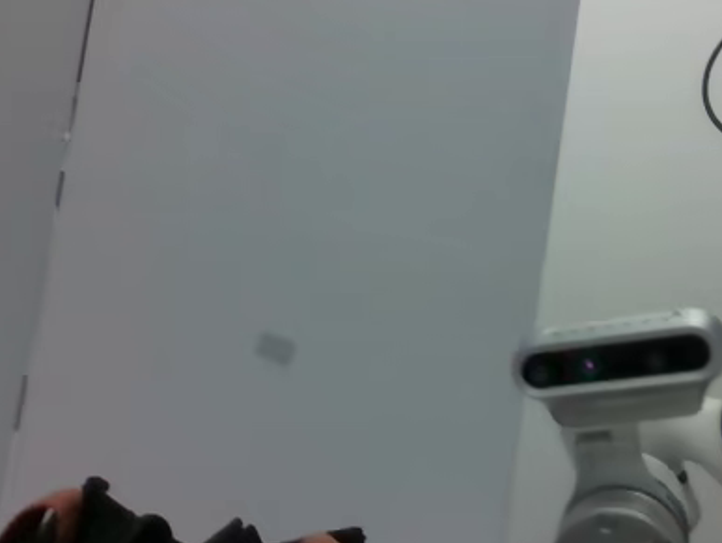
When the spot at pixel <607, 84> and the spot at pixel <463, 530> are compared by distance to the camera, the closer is the spot at pixel <463, 530>.
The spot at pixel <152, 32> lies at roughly 945 mm from the camera.
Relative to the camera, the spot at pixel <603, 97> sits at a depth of 2529 mm.
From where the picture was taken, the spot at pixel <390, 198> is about 912 mm away.
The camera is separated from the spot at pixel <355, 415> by 901 mm.
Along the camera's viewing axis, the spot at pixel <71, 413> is 923 mm out.
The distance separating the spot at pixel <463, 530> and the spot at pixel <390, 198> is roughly 266 mm.
